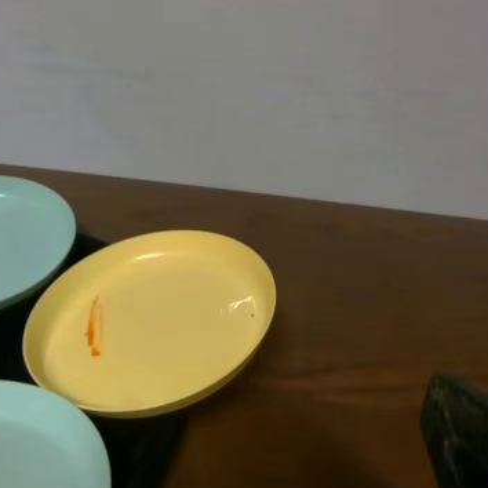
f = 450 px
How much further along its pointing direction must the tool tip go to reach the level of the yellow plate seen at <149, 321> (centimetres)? 21.9 cm
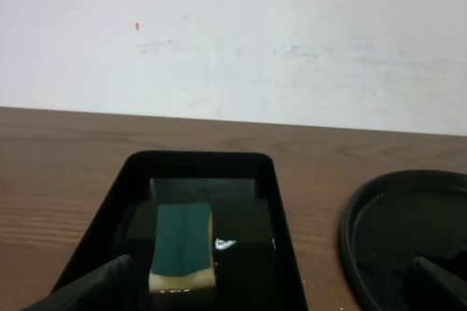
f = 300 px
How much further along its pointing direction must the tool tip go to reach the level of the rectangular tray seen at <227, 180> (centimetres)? 30.7 cm
